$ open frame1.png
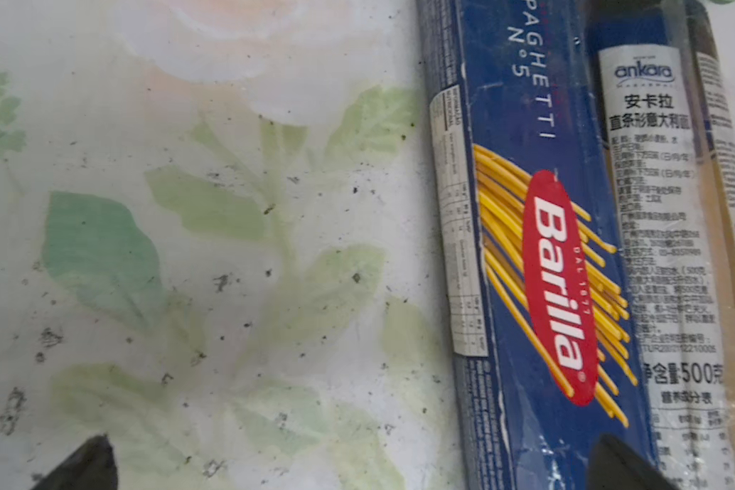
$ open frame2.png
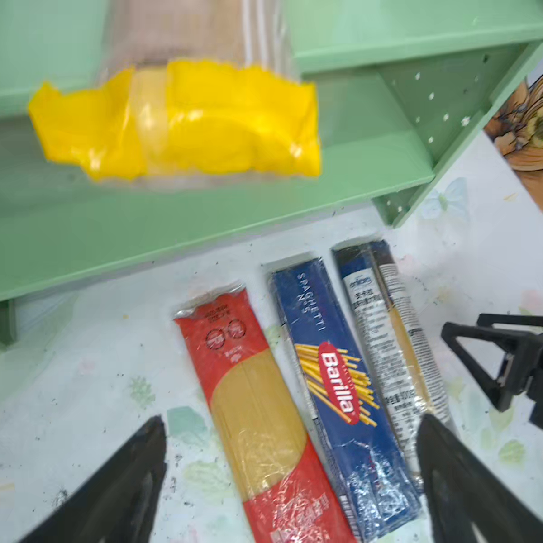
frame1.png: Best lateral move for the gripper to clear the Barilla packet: left.
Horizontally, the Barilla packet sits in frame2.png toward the right.
